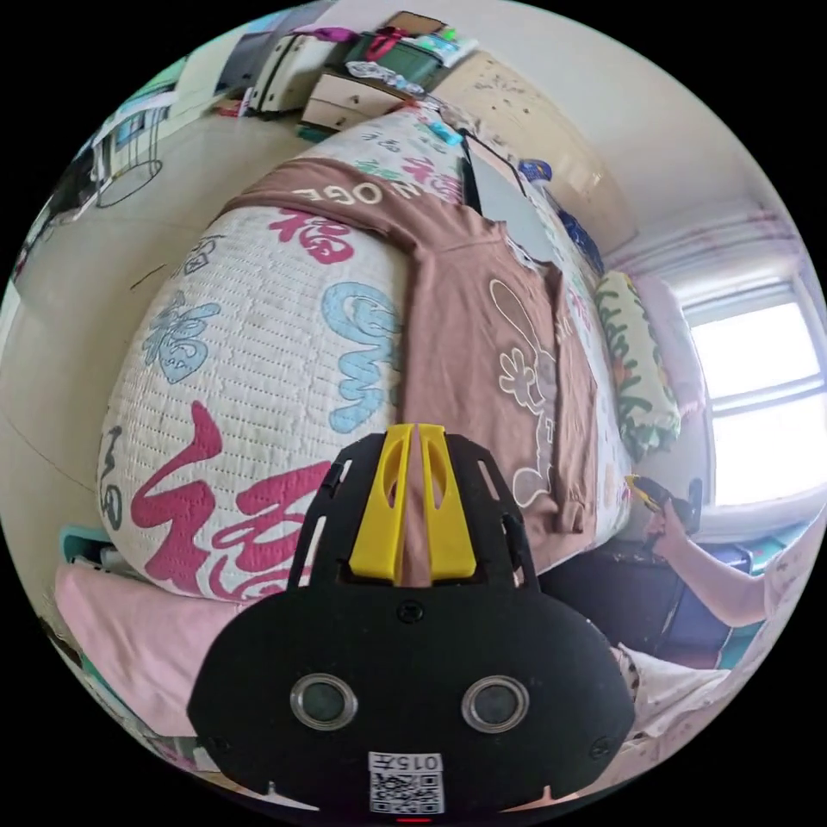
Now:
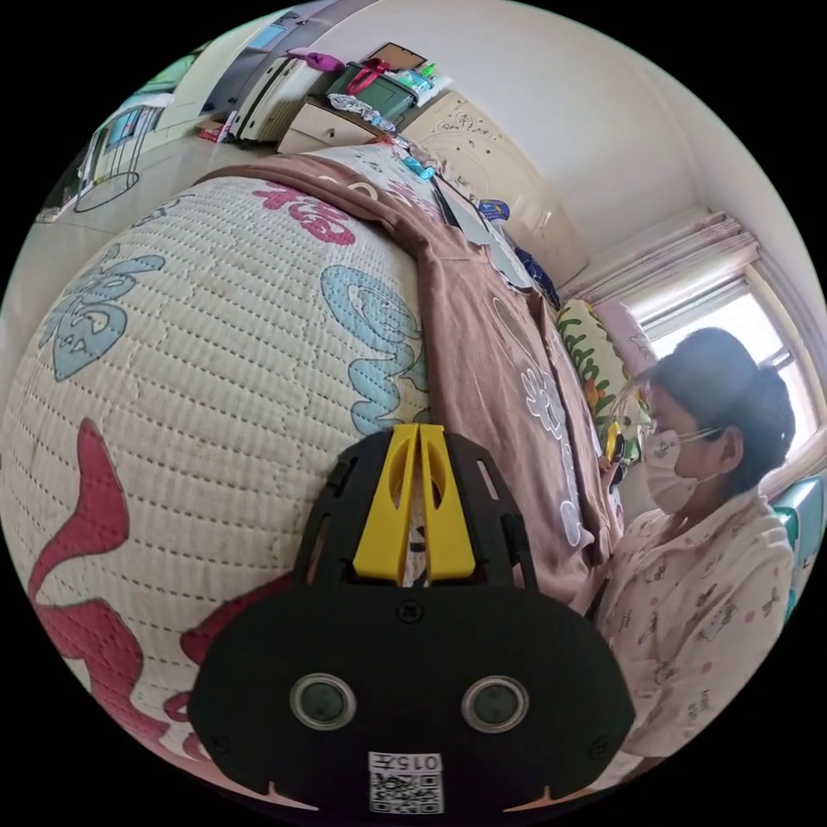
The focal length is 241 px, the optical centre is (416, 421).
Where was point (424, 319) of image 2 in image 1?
[406, 314]
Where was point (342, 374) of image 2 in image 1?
[334, 364]
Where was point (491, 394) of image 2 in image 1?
[457, 374]
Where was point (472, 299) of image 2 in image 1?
[462, 287]
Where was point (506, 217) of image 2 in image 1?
[548, 178]
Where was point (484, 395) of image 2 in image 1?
[449, 375]
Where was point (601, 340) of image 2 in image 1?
[637, 318]
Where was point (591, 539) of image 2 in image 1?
[552, 508]
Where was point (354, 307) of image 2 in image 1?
[347, 316]
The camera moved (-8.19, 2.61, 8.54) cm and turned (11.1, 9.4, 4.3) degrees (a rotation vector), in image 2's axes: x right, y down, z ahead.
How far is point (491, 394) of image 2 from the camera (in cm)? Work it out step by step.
In image 1: (457, 374)
Lens distortion: small
With the camera's turn undone = (457, 374) rotated by (-11.1, -9.4, -4.3) degrees = (415, 420)
Disparity in x = 415 − 491 = -76 px
Pixels from centre = 415 − 416 = -1 px
Depth = (focal length × move right − pixels from centre × move ahead) / disparity = (241 × (-8.19) − (-1) × 8.54) / (-76) = (-1973.79 − (-8.54)) / (-76) = -1965.25 / (-76) = 25.9 cm
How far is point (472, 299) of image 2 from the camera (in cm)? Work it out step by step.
In image 1: (462, 287)
Lens distortion: too large to triangulate
Depth ≈ 32.1 cm
